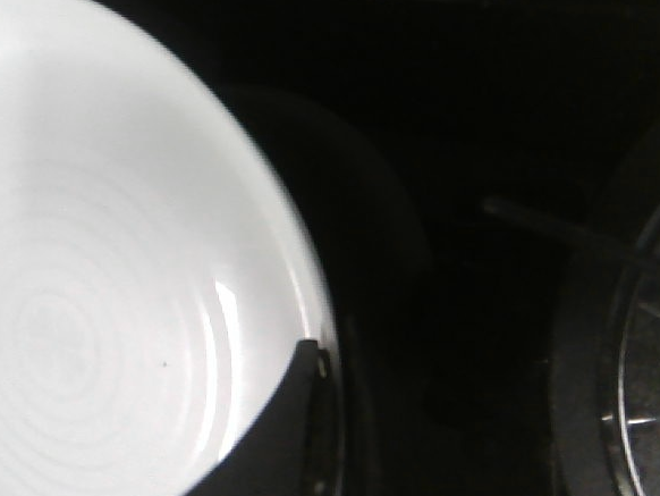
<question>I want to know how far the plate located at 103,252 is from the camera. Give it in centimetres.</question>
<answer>That's 13.7cm.</answer>
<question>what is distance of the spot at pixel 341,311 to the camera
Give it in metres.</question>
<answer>The camera is 0.166m from the spot at pixel 341,311.</answer>
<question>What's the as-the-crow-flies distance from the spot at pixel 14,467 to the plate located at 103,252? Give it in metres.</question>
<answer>Looks like 0.068m.</answer>
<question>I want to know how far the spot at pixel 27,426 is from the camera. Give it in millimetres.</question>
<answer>That's 151mm.</answer>
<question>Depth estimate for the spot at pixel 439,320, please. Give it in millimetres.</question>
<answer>The depth is 160mm.</answer>
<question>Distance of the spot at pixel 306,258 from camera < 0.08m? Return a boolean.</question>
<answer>False</answer>
